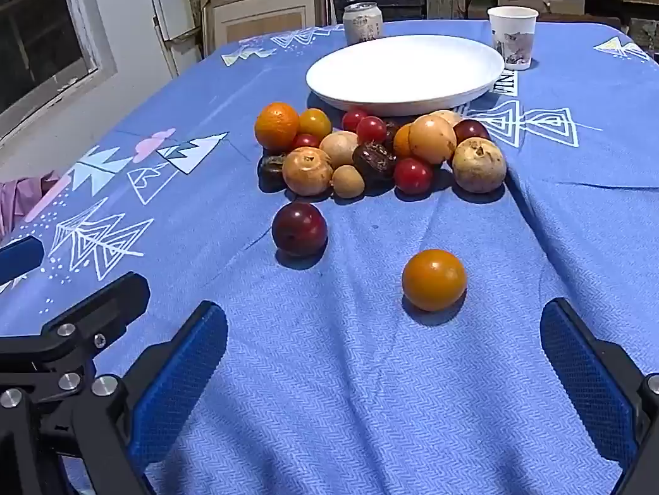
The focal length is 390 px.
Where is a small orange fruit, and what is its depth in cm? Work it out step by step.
Pixel: (434, 280)
Endpoints: (401, 280), (467, 280)
Span in pixels = 467 − 401 = 66 px
Real span ≈ 4.0 cm
Distance from the camera = focal length × real span / span in pixels = 390 × 4.0 / 66 = 23.6 cm
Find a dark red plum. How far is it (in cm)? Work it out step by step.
Pixel: (299, 228)
Endpoints: (299, 202), (299, 260)
Span in pixels = 260 − 202 = 58 px
Real span ≈ 4.3 cm
Distance from the camera = focal length × real span / span in pixels = 390 × 4.3 / 58 = 28.9 cm
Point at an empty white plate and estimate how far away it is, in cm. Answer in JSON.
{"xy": [405, 72], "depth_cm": 53.5}
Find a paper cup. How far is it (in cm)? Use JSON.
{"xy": [511, 36], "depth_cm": 49.4}
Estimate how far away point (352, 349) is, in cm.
22.4
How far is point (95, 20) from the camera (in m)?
1.106
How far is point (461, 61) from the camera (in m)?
0.520
